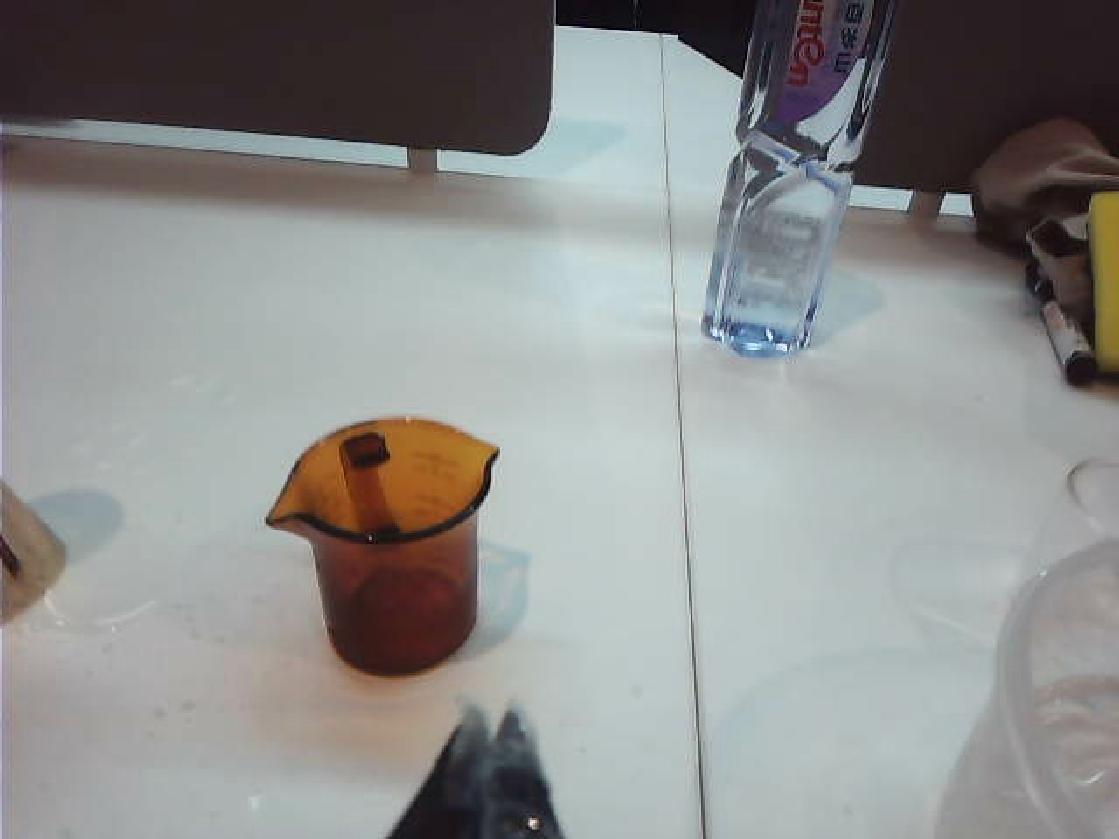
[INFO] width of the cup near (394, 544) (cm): 6
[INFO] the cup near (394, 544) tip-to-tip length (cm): 8
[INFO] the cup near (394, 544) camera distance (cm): 22
